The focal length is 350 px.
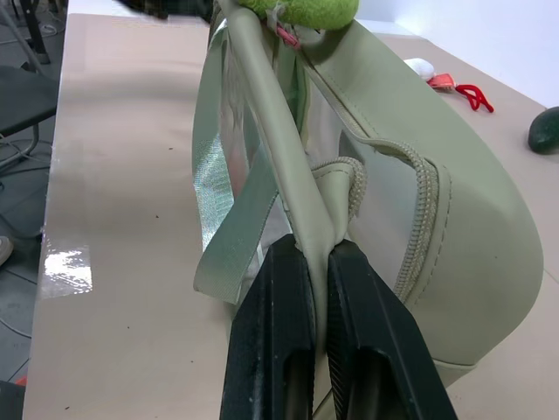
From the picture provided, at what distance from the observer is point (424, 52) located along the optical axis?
76.5 centimetres

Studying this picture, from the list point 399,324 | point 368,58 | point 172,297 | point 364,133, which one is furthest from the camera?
point 172,297

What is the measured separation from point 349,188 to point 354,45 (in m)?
0.083

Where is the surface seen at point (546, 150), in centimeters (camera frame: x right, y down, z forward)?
(37.3, -8.3, 47.6)

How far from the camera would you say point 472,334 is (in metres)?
0.101

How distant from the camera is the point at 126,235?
254mm

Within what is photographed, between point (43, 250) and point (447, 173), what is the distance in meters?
0.250

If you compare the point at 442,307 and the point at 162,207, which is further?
the point at 162,207

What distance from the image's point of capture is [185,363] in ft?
0.639

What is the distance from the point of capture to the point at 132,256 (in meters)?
0.242

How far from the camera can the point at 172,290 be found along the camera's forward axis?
0.228m

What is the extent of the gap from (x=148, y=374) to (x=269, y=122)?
0.525 ft

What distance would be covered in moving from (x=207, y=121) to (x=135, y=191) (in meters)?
0.118

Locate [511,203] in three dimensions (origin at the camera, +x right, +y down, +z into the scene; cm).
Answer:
(6.4, -0.2, 9.4)

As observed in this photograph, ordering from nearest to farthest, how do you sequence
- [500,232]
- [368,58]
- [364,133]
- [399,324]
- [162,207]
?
[399,324]
[500,232]
[364,133]
[368,58]
[162,207]

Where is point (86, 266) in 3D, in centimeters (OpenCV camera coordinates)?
(-12.9, 3.8, 22.9)

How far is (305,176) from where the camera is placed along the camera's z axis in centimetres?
9.1

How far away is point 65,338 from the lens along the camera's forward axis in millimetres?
194

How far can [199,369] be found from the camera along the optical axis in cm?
19.4

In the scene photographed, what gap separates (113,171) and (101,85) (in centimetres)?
16.8

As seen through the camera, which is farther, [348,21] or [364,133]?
[348,21]

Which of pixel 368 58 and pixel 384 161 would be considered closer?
pixel 384 161

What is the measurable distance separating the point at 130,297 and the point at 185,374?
0.205ft
